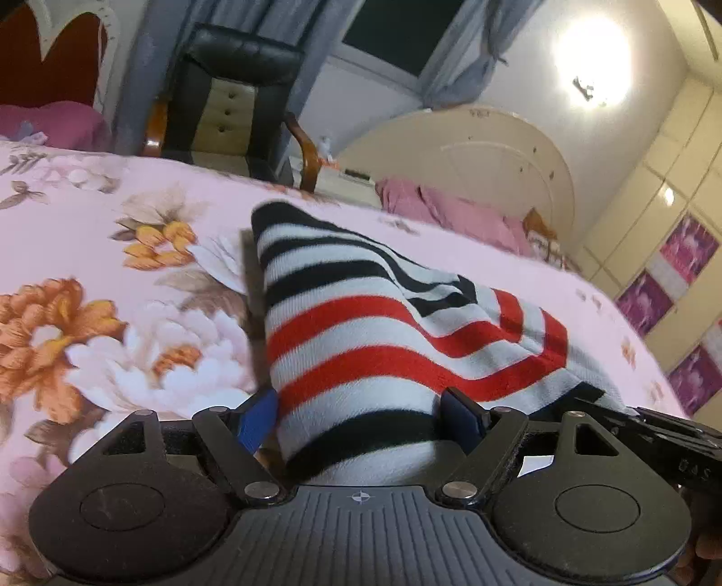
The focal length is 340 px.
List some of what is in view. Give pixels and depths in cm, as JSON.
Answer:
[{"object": "cream rounded headboard", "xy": [474, 158], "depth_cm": 154.3}, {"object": "pink floral bedsheet", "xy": [113, 316], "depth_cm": 16.5}, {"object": "black chair", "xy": [226, 90], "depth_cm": 89.5}]

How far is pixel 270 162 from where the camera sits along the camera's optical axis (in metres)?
1.189

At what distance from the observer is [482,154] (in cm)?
152.8

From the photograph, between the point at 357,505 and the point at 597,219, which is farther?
the point at 597,219

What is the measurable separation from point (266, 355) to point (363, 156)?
1.487 metres

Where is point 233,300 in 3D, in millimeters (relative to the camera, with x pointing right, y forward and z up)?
(-83, 218, 10)

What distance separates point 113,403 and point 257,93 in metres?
1.190

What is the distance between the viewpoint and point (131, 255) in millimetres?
199

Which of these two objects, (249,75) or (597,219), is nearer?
(249,75)

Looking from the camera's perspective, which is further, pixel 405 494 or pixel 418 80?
pixel 418 80

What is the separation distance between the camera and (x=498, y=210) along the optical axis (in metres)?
1.819

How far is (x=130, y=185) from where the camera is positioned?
0.773ft

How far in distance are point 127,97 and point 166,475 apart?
136.9cm

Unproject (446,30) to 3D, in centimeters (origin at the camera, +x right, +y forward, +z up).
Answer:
(41.8, 112.2, 132.8)

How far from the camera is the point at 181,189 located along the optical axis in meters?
0.265

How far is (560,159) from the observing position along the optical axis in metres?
1.614

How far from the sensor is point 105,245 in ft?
0.630

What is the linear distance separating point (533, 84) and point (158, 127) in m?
1.691
